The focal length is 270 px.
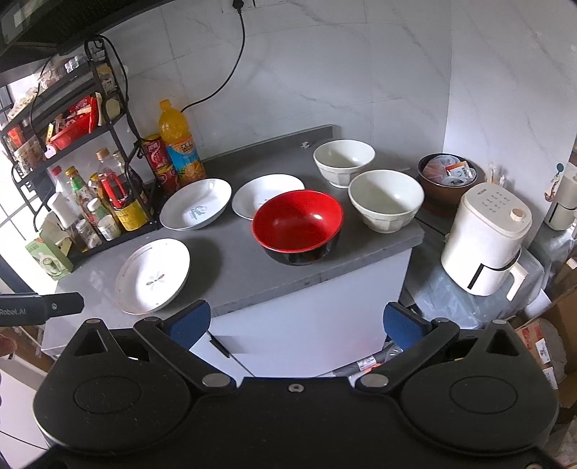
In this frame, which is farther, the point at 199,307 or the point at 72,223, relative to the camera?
the point at 72,223

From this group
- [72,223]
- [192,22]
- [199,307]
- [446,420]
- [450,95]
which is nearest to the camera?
[446,420]

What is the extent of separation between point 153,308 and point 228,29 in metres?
0.700

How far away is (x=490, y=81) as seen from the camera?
2.025 ft

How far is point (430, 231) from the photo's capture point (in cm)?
80.5

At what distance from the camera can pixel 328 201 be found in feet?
1.639

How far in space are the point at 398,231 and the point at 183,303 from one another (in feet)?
1.470

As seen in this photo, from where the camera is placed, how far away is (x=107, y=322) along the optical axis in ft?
1.481

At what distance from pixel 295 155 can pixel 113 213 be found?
1.862ft

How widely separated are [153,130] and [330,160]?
0.519 meters

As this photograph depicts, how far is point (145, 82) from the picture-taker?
1.813 feet

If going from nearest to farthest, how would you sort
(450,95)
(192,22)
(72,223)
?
(192,22) < (72,223) < (450,95)

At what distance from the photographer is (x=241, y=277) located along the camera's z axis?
0.497m

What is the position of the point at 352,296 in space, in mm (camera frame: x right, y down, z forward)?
(124, 129, 583)

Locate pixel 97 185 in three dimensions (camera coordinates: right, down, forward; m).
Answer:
(-0.534, -0.143, 0.555)

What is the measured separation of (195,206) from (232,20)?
52.8 centimetres

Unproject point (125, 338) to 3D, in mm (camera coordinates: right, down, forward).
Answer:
(-59, 34, 74)

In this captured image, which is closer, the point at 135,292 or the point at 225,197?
the point at 135,292

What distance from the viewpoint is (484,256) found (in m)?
0.535

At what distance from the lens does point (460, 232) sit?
59.1cm

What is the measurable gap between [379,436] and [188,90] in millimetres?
800

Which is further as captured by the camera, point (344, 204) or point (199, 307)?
point (344, 204)

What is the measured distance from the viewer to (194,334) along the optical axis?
111mm
